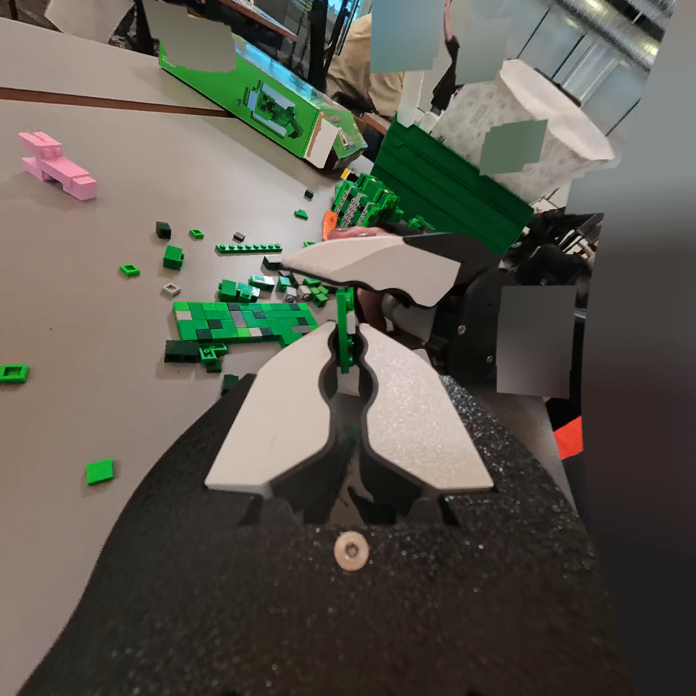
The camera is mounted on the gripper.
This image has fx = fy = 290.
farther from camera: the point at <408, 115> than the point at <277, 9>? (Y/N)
N
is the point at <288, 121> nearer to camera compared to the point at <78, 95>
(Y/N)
N
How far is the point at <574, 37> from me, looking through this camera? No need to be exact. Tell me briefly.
Approximately 459 centimetres.
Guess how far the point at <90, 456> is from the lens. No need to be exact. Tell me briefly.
Depth: 12 centimetres.
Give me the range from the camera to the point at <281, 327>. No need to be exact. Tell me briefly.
It's roughly 21 centimetres from the lens.
